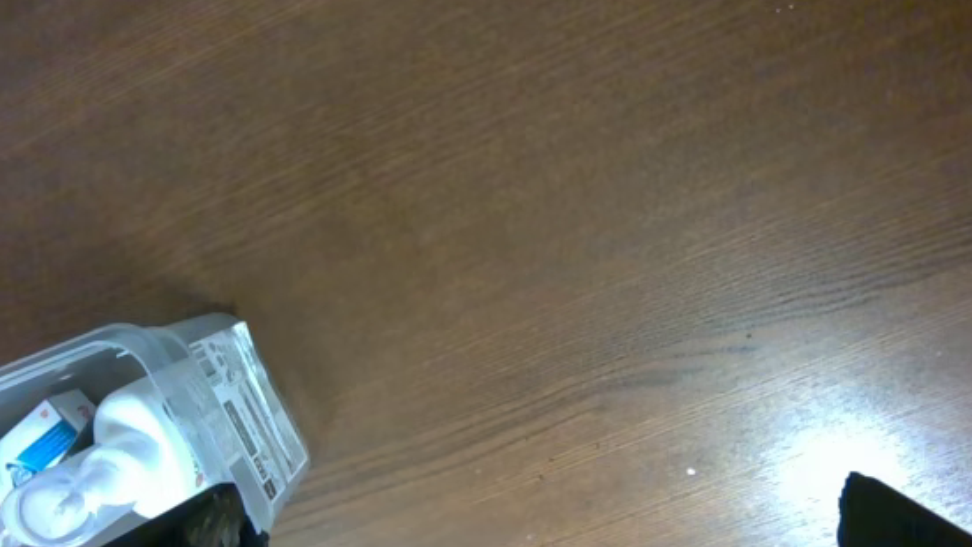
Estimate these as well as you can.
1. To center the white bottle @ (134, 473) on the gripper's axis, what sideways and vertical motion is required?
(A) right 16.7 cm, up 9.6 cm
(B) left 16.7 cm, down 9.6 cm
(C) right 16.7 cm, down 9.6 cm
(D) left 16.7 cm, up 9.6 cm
(B)
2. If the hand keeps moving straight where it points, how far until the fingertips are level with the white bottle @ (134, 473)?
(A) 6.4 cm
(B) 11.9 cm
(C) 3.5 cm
(B)
